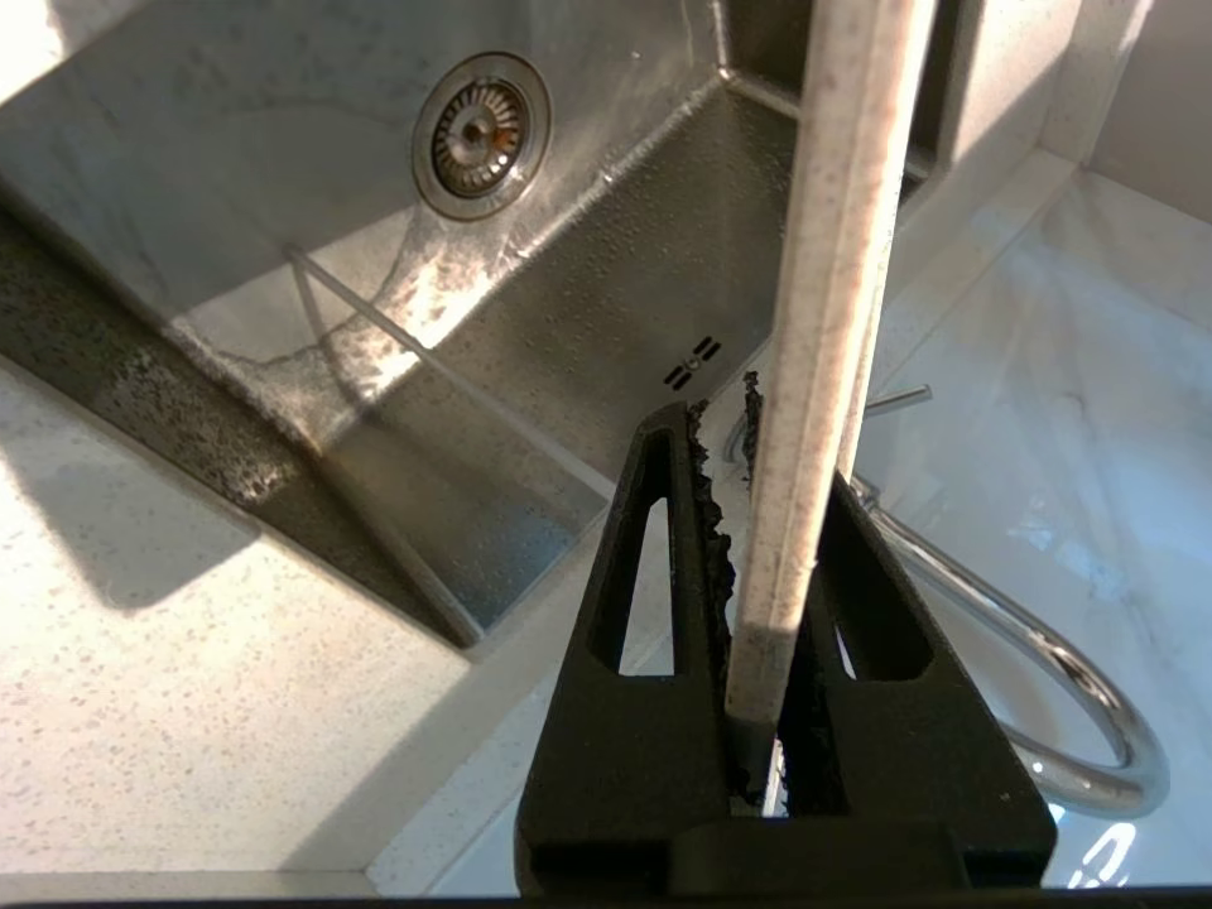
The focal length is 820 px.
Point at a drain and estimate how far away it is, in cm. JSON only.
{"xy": [485, 115], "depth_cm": 54.1}
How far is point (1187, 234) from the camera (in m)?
0.69
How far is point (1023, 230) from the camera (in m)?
0.71
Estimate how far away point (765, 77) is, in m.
0.67
